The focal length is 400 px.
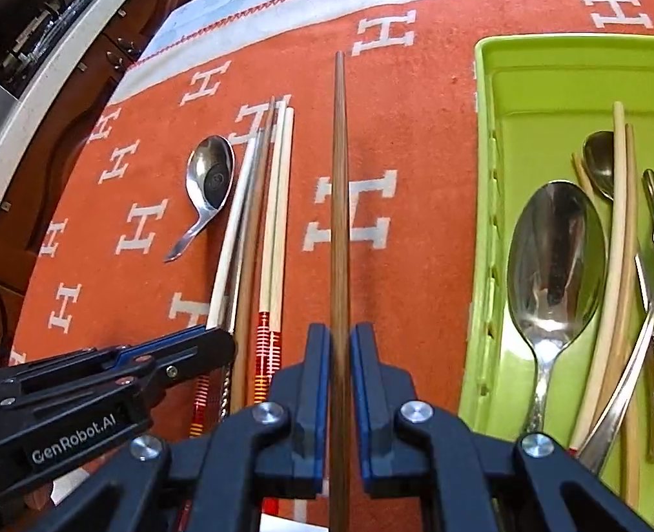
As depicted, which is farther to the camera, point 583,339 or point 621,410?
point 583,339

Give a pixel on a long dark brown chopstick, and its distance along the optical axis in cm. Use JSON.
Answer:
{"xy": [339, 187], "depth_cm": 14.5}

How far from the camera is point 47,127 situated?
416 mm

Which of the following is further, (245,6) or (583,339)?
(245,6)

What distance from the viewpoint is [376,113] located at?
22.0 centimetres

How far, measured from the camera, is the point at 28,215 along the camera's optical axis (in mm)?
408

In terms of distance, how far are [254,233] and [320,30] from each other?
184 mm

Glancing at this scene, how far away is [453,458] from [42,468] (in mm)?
107

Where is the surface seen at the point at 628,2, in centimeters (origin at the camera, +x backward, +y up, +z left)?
(-16.6, 17.7, -21.0)

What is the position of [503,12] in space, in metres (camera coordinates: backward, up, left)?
(-0.208, 0.170, -0.120)

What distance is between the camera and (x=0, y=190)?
1.160 ft

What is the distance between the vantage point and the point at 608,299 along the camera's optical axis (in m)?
0.118

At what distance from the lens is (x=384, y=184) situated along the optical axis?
0.653 ft

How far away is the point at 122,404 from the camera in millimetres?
114

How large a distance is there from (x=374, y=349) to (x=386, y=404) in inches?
0.93

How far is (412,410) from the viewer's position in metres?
0.082

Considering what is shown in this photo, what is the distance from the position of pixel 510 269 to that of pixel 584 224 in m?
0.033

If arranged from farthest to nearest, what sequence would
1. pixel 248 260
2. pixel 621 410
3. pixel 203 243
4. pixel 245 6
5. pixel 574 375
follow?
pixel 245 6, pixel 203 243, pixel 248 260, pixel 574 375, pixel 621 410

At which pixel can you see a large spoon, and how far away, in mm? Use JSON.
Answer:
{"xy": [557, 252], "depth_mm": 123}
